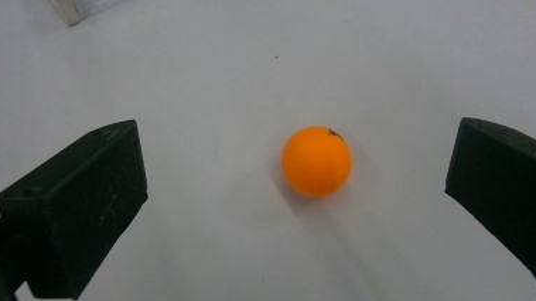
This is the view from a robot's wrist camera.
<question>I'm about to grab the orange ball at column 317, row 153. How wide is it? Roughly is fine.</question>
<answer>38 millimetres.</answer>
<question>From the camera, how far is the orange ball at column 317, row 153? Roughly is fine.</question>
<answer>164 millimetres.</answer>
